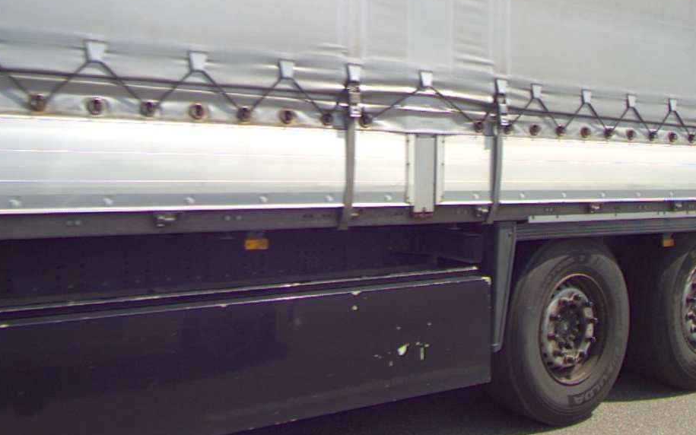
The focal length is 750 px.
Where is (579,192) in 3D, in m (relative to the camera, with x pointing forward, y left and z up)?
(4.32, -1.27, 0.15)

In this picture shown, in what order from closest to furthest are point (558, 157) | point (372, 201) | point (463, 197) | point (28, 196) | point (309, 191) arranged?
point (28, 196), point (309, 191), point (372, 201), point (463, 197), point (558, 157)

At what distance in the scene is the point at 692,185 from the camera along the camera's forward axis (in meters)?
4.99

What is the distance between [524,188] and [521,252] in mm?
625

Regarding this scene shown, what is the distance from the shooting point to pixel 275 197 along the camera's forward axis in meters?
3.07

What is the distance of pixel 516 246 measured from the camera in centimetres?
458

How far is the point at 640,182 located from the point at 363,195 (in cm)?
197

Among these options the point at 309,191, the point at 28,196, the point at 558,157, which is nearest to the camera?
the point at 28,196

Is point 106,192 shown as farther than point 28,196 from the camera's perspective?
Yes

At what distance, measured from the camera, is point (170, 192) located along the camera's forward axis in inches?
110

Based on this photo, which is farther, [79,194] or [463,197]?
[463,197]

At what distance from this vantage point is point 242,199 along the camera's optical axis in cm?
299

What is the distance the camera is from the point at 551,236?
4.83 meters

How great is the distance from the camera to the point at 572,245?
179 inches

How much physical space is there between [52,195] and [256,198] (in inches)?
32.3

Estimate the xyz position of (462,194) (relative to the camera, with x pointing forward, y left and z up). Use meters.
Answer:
(3.73, -0.55, 0.12)

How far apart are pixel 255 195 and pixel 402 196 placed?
2.58 feet

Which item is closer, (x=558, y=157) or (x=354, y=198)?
(x=354, y=198)

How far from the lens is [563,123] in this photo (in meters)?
4.04

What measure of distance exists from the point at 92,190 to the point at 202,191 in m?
0.42

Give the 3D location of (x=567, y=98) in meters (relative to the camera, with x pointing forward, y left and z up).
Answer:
(4.13, -1.17, 0.62)

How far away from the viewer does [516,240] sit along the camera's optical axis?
455cm

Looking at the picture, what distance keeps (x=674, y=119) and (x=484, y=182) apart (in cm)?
184
